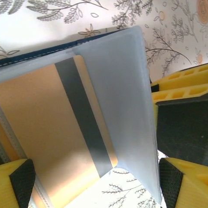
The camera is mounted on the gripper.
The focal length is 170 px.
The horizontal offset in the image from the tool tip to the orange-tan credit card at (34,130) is 3.5 cm left.
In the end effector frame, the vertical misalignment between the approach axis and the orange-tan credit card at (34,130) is 1.6 cm up.
